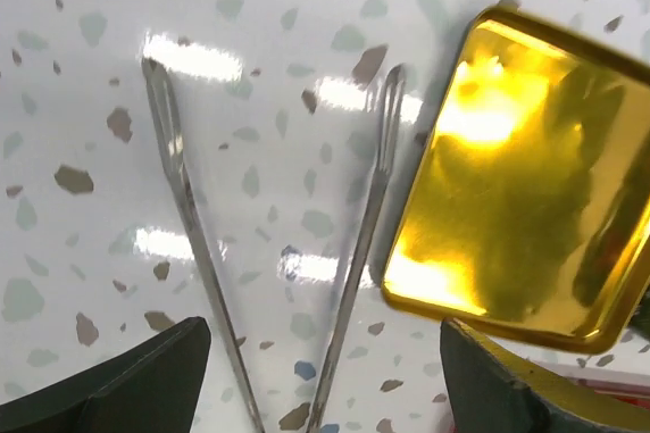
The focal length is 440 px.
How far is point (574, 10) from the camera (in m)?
0.244
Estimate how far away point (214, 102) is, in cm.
23.0
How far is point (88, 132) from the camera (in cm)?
22.5
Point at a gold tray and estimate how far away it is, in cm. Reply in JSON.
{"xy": [558, 177], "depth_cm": 27.1}
